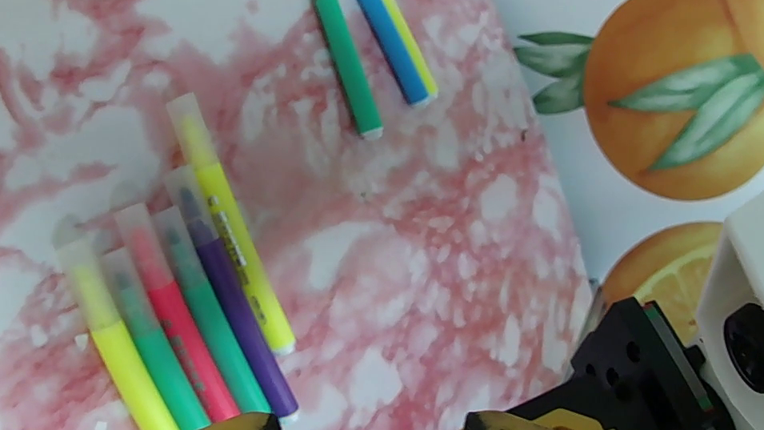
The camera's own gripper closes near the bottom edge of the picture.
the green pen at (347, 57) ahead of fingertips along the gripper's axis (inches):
11
